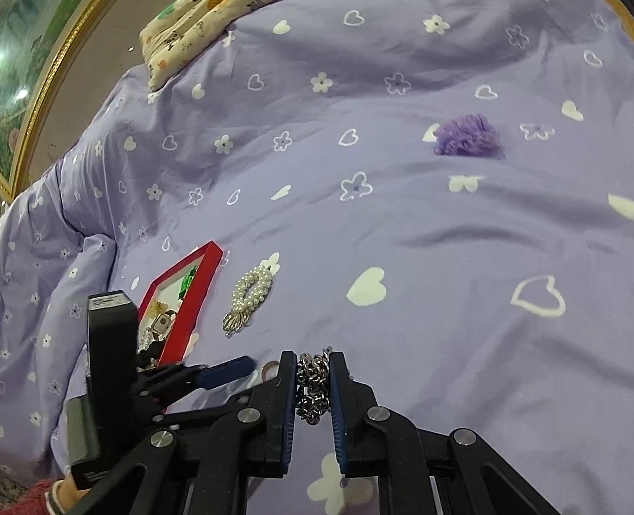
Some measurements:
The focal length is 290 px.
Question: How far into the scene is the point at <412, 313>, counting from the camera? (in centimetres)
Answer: 19.2 centimetres.

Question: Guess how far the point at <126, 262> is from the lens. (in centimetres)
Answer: 74.4 centimetres.

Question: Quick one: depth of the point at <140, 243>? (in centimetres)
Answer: 71.6 centimetres.

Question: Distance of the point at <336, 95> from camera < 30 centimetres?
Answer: No.

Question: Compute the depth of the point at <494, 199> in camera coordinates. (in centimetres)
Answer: 20.3 centimetres.

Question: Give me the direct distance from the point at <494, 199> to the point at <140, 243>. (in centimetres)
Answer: 83.2 centimetres.

